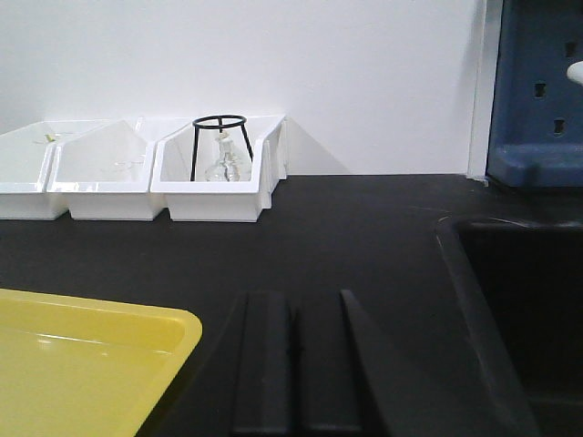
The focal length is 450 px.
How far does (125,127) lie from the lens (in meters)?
0.832

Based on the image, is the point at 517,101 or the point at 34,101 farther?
the point at 34,101

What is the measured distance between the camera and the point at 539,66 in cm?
67.8

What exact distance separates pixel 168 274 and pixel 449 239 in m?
0.343

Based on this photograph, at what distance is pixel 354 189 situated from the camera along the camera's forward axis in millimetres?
743

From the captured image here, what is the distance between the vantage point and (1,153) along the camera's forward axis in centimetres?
75.8

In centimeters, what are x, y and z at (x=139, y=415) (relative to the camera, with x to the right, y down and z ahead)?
(-9.8, 13.7, 29.3)

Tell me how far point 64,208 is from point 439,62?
2.105 ft

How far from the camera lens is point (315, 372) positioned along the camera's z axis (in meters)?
0.081

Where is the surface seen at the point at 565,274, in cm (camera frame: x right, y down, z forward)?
(35.8, 9.2, 59.4)

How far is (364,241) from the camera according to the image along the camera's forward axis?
57.2 cm

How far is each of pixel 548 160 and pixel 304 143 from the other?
385 mm

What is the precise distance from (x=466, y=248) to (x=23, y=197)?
0.641m

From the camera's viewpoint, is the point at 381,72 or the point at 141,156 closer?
the point at 381,72

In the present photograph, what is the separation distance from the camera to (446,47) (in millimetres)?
717

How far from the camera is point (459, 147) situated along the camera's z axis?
772 mm

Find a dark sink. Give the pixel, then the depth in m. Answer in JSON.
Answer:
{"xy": [518, 309], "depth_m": 0.614}

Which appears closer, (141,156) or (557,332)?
(557,332)
